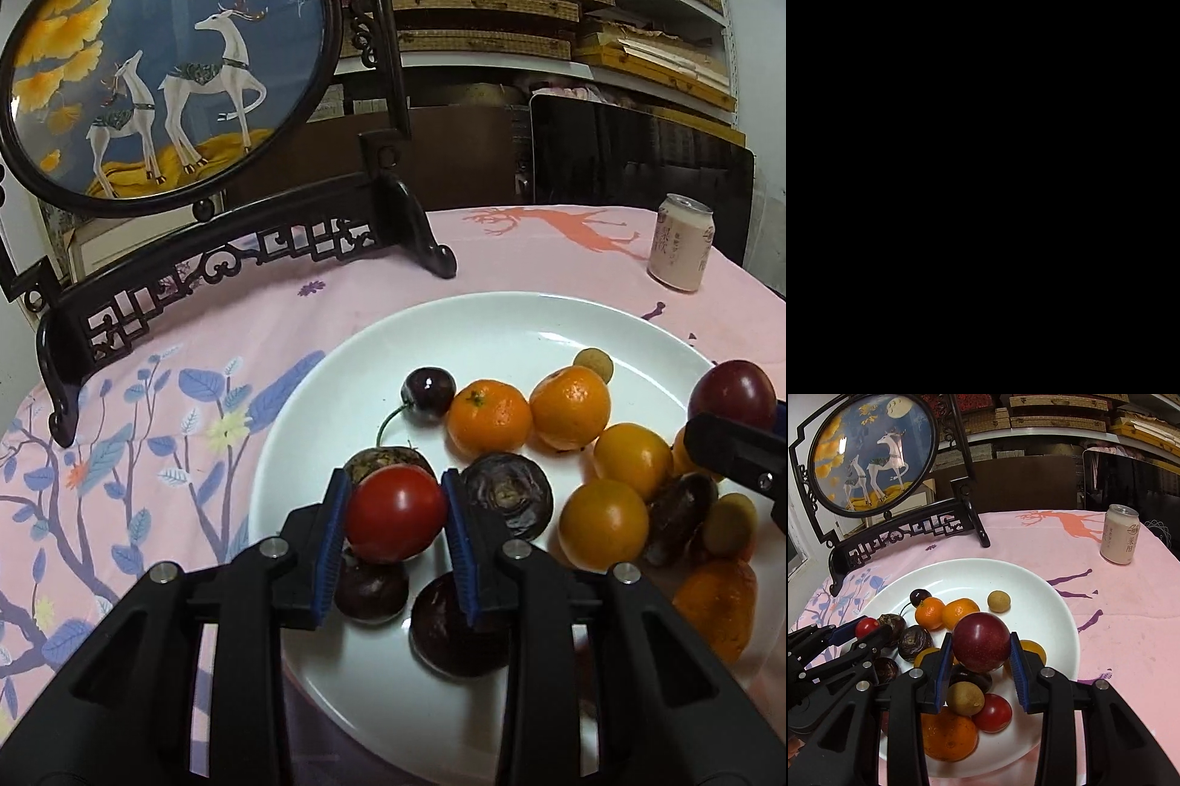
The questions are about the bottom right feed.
the dark red plum at pixel <981, 641> how wide
[millimeters] 33
Kindly provide the distance between the pale can at pixel <1118, 534> and the tan round fruit at pixel <999, 600>. [millimeters] 212
How far from the camera would you say the round deer screen at pixel <874, 451> is? [millimeters] 242
